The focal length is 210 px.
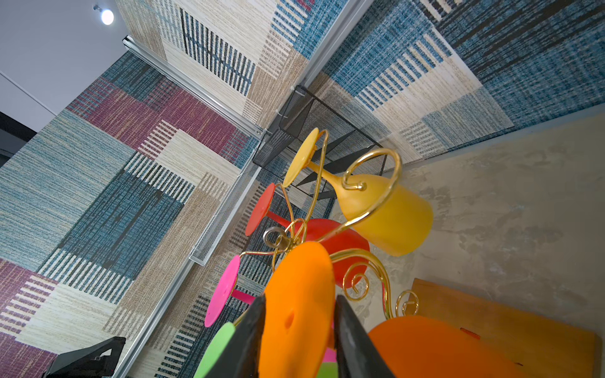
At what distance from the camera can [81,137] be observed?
0.657 metres

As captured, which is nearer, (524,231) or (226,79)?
(524,231)

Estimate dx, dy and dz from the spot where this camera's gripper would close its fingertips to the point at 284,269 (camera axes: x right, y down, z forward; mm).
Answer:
(-8, 0, 43)

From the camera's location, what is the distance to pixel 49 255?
0.587 m

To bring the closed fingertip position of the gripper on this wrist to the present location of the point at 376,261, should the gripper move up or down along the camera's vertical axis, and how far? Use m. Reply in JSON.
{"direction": "down", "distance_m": 0.029}

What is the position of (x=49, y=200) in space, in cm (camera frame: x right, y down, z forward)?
(-71.1, 3.6, 60.4)

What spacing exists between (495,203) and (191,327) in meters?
0.871

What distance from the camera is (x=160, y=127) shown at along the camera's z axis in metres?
0.751

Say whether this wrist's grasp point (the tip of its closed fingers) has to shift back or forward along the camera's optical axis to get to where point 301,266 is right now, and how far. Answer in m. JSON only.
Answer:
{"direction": "forward", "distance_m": 0.027}

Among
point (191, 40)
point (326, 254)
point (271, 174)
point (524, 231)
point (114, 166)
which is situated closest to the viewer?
point (326, 254)

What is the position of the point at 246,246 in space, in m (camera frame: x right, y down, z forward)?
(-0.199, 0.215, 0.810)

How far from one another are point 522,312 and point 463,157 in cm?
31.2

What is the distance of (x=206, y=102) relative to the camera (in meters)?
0.828

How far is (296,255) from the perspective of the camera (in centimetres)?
13.1

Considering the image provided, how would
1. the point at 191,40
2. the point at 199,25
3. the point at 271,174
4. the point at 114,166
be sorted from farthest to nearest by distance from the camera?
1. the point at 271,174
2. the point at 114,166
3. the point at 191,40
4. the point at 199,25

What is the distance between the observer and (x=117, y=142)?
0.692 meters

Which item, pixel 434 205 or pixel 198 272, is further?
pixel 198 272

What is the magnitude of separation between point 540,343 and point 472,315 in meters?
0.069

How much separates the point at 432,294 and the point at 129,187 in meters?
0.860

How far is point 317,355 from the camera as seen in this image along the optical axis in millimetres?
77

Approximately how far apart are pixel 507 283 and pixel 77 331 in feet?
3.237

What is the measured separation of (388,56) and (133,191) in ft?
2.649

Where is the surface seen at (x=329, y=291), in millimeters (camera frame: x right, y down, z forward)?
(13, 42, 90)

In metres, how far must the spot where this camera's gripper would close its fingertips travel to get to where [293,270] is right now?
0.032

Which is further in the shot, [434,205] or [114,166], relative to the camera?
[114,166]

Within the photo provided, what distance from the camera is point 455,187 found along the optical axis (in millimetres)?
457

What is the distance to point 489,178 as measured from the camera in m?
0.406
